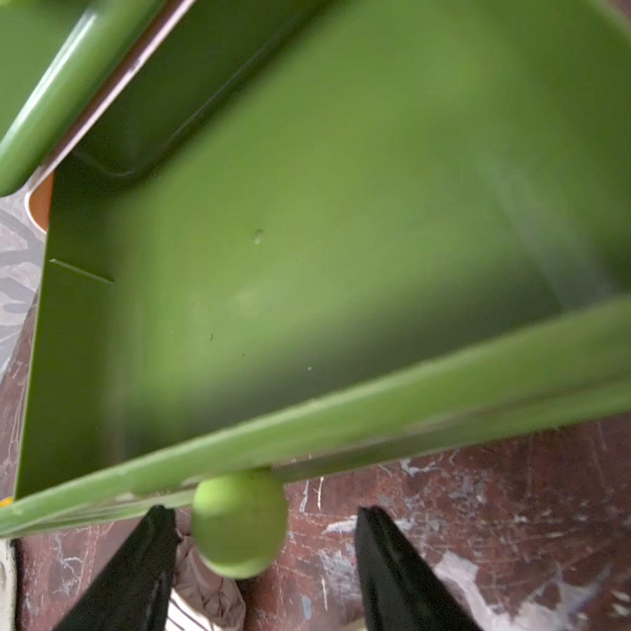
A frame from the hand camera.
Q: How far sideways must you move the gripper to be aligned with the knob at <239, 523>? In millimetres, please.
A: left: 6
